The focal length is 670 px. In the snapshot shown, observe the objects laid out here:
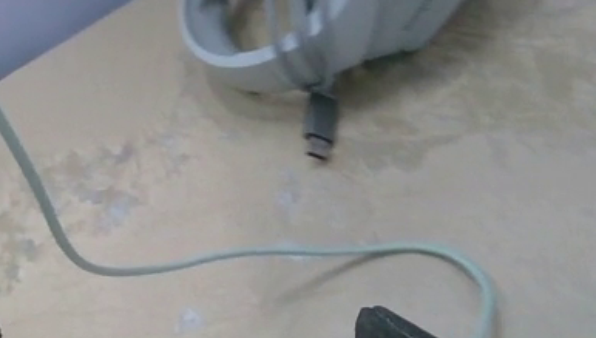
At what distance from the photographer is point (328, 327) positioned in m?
0.340

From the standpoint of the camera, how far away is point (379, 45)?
409 millimetres

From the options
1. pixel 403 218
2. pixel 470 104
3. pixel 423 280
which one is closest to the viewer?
pixel 423 280

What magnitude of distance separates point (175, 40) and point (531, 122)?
281 mm

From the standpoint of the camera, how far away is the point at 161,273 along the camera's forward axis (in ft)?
1.301

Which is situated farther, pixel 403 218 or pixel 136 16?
pixel 136 16

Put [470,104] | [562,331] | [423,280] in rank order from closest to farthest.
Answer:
[562,331], [423,280], [470,104]

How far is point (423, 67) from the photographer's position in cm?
42.9

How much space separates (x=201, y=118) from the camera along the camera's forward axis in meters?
0.471

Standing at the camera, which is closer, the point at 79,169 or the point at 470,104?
the point at 470,104

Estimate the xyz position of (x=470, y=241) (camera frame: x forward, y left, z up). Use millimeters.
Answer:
(346, -83, -37)

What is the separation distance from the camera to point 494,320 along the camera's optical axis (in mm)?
317

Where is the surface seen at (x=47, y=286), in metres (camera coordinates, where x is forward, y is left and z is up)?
(0.423, 0.167, -0.077)

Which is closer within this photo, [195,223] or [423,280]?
[423,280]

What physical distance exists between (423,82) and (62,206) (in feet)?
0.843

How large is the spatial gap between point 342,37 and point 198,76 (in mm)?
142

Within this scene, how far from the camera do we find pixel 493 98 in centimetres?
39.7

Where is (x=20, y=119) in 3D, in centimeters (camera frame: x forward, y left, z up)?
(55.2, 23.6, 4.4)

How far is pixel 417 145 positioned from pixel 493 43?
7.9 cm

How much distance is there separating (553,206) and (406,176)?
0.245 ft

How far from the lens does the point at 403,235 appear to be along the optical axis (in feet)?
1.181

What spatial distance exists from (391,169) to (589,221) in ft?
0.335

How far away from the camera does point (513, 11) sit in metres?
0.432
